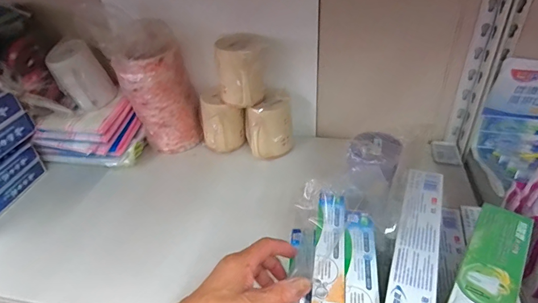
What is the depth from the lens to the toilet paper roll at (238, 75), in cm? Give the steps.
Opposite edges: (241, 32), (241, 108)
Actual span across the line of sight ≈ 13.5 cm
Span in pixels = 108 - 32 = 76 px
Focal length ≈ 360 px
Distance = focal length · actual span / span in pixels = 360 · 13.5 / 76 = 63.9 cm
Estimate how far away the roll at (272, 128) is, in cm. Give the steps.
Opposite edges: (269, 89), (269, 159)
Actual span across the line of sight ≈ 13.4 cm
Span in pixels = 159 - 89 = 70 px
Distance = focal length · actual span / span in pixels = 360 · 13.4 / 70 = 68.9 cm
